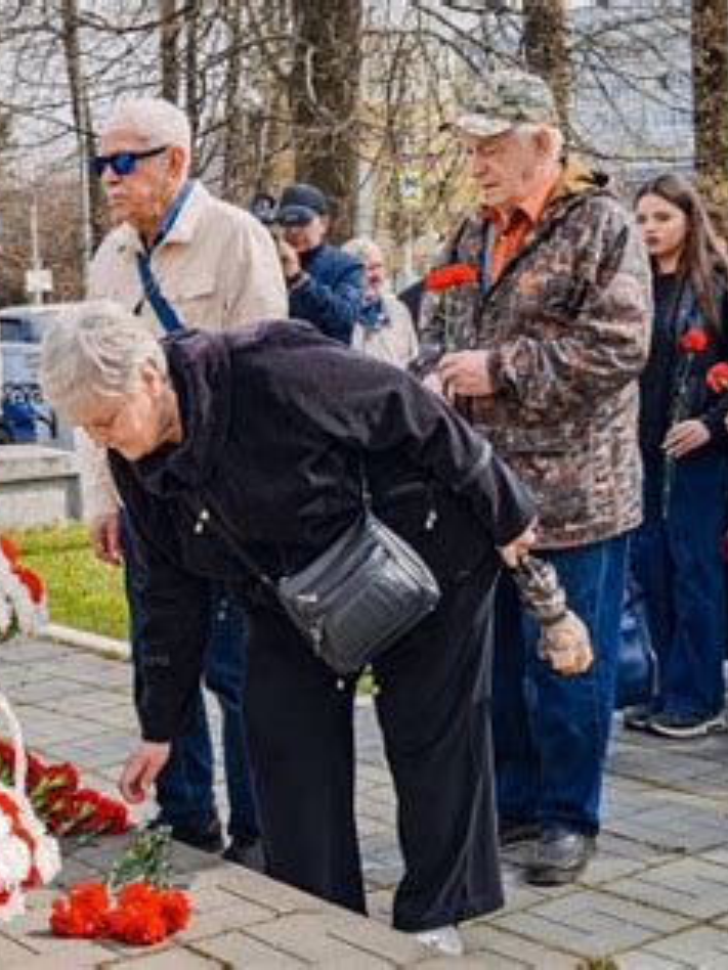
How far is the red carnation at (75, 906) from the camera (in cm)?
341.8
